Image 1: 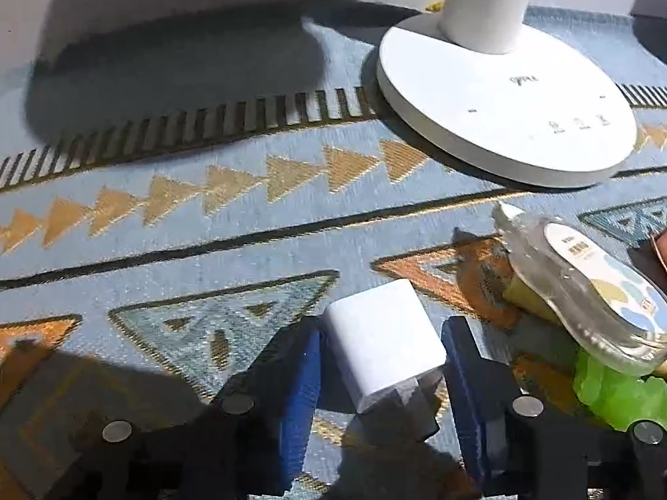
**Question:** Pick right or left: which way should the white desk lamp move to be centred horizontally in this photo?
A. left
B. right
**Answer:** A. left

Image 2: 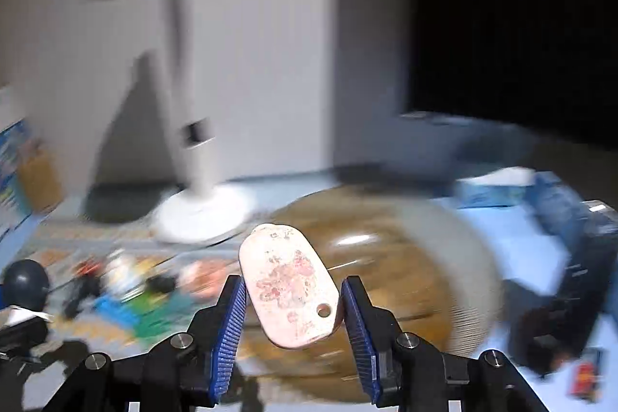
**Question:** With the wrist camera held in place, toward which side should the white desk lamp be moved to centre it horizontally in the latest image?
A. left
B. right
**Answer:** B. right

